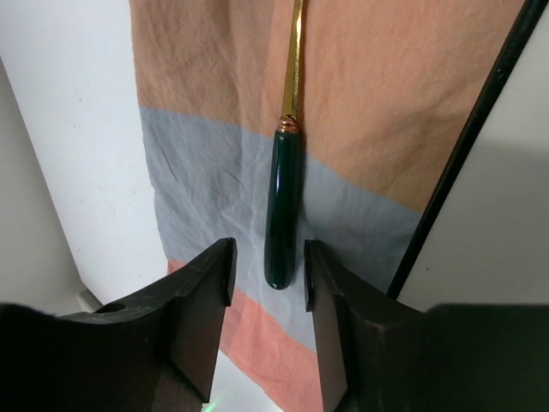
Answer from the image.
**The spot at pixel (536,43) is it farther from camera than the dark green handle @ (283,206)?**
No.

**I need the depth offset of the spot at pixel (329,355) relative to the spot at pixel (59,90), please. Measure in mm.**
-195 mm.

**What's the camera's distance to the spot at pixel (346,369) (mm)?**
64 mm.

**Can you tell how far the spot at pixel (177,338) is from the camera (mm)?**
78 mm.

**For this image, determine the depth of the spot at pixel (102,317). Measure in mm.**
65 mm.

